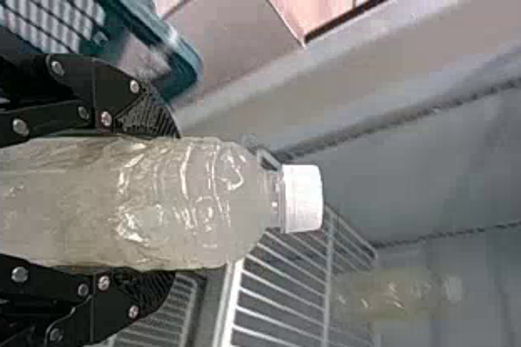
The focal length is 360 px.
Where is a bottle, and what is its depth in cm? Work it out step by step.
Position in the image: (166, 204)
Edges: (159, 139), (159, 267)
Span in the image = 267 − 139 = 128 px
Actual span ≈ 5.2 cm
Distance from the camera = focal length × actual span / span in the image = 360 × 5.2 / 128 = 14.6 cm
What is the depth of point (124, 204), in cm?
13.7
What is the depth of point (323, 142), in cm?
39.9
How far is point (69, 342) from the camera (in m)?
0.12
